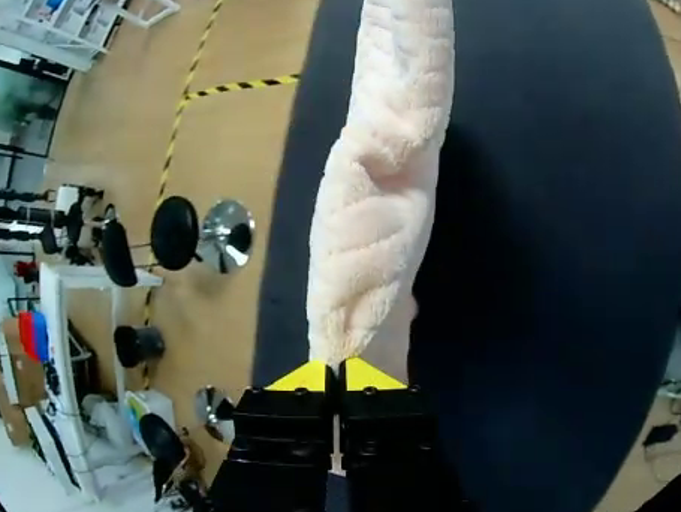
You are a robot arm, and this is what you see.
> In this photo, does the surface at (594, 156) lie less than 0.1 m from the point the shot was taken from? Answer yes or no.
No.
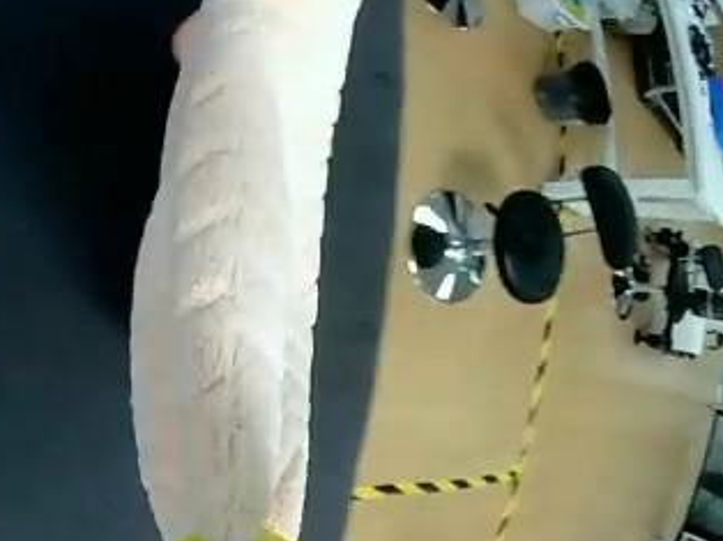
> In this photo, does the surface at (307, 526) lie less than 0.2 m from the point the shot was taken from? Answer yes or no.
No.
